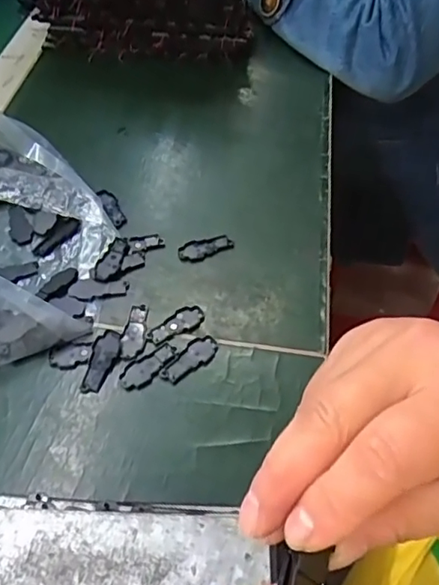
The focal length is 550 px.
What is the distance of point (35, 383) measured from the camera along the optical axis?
0.334 meters

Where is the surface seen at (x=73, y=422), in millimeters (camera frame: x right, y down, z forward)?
(-84, 74, 322)

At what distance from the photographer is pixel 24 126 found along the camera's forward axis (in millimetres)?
408

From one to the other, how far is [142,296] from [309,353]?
0.377 feet

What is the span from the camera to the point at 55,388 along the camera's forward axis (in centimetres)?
33.3

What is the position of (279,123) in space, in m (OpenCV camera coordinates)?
(0.055, -0.154, 0.494)

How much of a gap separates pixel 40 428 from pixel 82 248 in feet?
0.441

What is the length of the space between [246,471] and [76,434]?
9.7cm

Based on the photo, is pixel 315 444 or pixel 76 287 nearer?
pixel 315 444

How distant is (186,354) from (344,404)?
0.576ft

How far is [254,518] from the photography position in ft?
0.616

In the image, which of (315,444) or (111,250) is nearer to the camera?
(315,444)

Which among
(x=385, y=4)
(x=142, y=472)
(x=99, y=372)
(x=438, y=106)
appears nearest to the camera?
(x=142, y=472)

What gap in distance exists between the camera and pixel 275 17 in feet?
1.841

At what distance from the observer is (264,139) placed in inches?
19.21

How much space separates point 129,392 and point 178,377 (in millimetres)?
31

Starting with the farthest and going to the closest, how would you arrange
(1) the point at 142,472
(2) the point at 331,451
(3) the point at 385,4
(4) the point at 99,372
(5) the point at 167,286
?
(3) the point at 385,4 > (5) the point at 167,286 > (4) the point at 99,372 > (1) the point at 142,472 > (2) the point at 331,451

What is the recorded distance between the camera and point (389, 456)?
16.5 centimetres

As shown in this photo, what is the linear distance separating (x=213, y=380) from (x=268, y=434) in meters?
0.045

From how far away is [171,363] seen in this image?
1.126 feet

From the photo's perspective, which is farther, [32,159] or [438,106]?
[438,106]

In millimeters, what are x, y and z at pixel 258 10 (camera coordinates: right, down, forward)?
(42, -304, 577)

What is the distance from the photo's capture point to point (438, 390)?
0.176 meters
